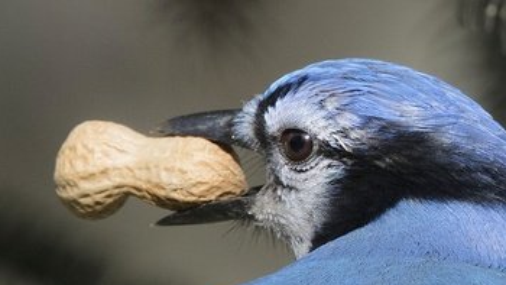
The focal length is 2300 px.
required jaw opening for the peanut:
0.5 inches
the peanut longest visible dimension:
1.5 inches
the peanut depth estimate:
17.9 inches
